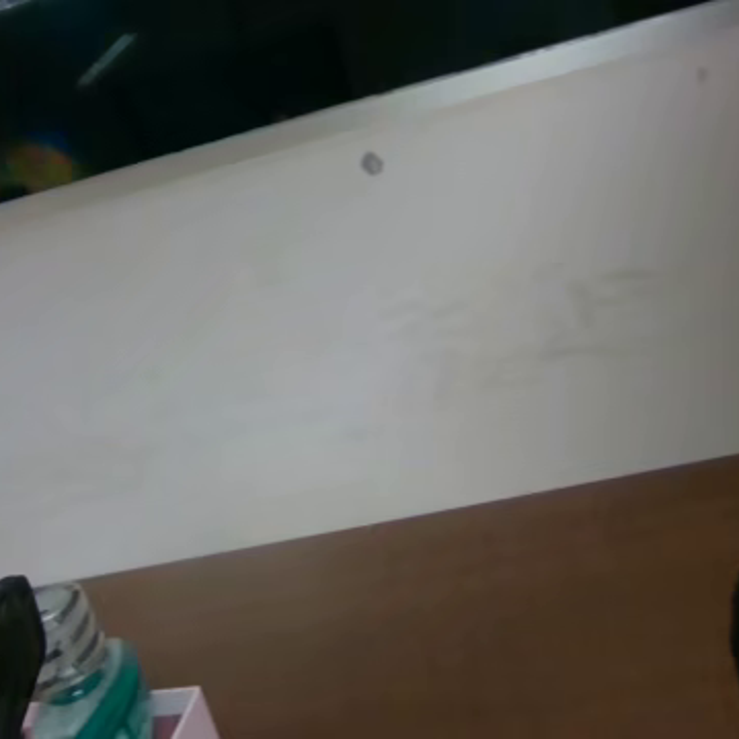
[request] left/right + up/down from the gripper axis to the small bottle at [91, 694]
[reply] Shift 111 mm to the left and 163 mm down.
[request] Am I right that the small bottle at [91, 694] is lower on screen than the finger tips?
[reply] Yes.
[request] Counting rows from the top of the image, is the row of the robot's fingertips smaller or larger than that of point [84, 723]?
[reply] The row number is smaller for the robot's fingertips.
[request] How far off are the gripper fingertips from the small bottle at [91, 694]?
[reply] About 230 mm straight-line.
